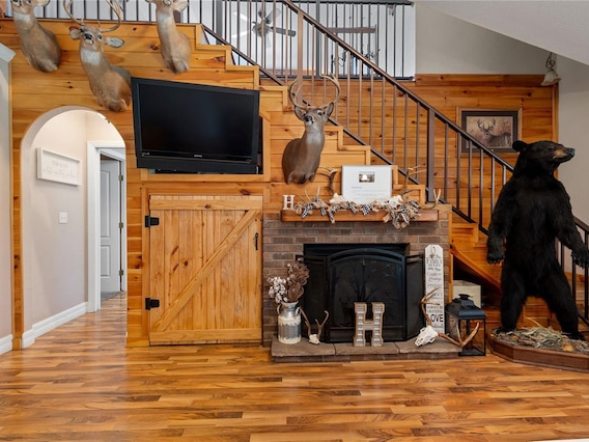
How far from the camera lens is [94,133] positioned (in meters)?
4.89

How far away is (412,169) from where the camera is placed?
12.0 feet

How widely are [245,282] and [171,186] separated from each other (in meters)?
1.04

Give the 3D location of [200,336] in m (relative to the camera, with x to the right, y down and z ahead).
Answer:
(-0.80, 0.99, 3.55)

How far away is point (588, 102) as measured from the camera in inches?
185

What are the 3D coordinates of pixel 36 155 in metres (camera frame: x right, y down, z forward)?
(-2.46, -0.63, 3.96)

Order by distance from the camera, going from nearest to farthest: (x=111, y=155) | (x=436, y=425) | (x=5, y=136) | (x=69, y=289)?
(x=436, y=425), (x=5, y=136), (x=69, y=289), (x=111, y=155)

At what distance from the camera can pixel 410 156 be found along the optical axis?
4902 mm

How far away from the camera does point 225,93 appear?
330 cm

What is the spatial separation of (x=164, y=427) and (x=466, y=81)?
4938 mm

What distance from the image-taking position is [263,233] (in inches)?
140

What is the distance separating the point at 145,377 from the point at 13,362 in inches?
45.6

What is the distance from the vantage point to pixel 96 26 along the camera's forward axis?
353 cm

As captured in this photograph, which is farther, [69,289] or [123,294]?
[123,294]

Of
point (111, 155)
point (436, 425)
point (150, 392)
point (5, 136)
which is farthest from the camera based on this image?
point (111, 155)

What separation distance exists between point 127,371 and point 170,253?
1.00 meters

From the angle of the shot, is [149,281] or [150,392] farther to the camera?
[149,281]

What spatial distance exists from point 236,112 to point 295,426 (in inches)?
91.6

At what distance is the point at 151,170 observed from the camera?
3611 millimetres

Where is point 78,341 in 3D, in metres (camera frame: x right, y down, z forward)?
(-1.93, 1.08, 3.70)

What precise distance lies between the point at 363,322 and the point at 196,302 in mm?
1415

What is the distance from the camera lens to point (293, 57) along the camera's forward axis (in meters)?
5.92
